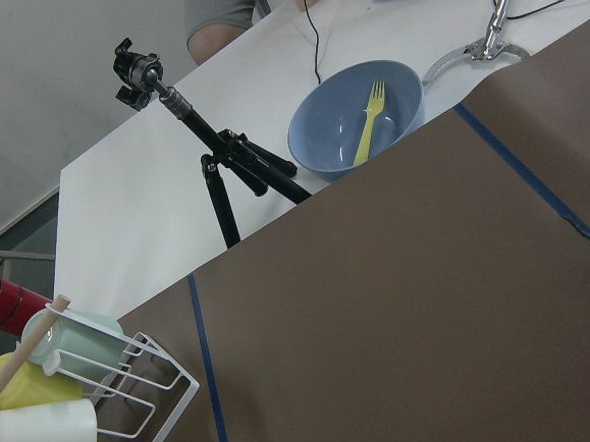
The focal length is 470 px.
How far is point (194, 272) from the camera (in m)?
0.634
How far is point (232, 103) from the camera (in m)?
0.982
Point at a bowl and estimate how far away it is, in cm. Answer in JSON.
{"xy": [326, 126], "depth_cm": 71.4}
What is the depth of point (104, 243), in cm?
96.3
